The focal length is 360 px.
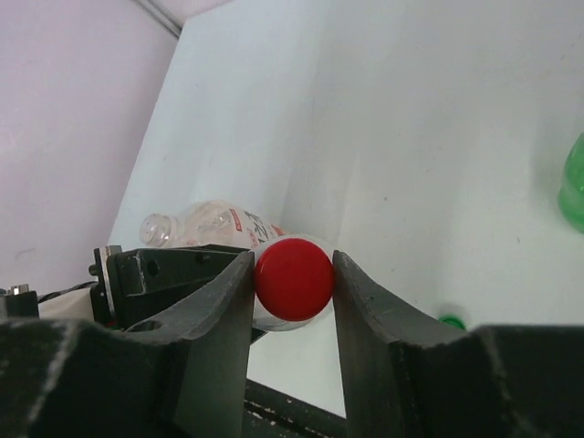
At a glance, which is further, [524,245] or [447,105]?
[447,105]

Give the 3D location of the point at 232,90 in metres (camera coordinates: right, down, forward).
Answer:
(-0.119, -0.242, 0.661)

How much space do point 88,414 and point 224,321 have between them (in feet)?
0.164

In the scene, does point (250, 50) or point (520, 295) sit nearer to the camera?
point (520, 295)

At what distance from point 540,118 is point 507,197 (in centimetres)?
9.0

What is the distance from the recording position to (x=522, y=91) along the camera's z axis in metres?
0.379

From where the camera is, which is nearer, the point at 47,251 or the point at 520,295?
the point at 520,295

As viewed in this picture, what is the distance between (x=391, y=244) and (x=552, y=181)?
0.546 ft

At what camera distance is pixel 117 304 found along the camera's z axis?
0.550 ft

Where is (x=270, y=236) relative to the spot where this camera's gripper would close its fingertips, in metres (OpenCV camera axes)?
(-0.024, -0.001, 0.204)

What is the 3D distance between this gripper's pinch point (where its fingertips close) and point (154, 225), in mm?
174

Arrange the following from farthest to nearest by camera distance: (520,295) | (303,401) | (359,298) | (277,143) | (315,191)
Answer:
(277,143) → (315,191) → (303,401) → (520,295) → (359,298)

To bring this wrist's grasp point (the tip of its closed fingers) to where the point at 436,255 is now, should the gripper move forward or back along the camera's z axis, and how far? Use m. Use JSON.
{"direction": "forward", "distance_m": 0.227}

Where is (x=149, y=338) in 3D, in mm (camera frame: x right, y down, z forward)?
(-27, 21, 64)

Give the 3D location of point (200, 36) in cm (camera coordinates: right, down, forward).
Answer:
(-21.4, -41.3, 78.9)

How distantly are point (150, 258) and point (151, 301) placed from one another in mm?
27

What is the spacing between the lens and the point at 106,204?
2.526ft

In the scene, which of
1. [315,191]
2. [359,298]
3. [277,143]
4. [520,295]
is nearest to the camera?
[359,298]

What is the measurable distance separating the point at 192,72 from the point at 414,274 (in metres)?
0.635

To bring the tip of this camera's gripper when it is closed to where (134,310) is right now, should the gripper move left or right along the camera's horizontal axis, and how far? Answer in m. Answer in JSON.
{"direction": "left", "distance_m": 0.077}

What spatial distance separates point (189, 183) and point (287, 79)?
25.1 centimetres

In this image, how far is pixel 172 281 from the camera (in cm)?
18.1

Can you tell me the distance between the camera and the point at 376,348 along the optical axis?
0.067 meters

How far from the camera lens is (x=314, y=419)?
1.296 ft

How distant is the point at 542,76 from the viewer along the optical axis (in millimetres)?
373

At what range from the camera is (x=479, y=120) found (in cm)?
39.5

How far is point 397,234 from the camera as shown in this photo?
1.337 ft
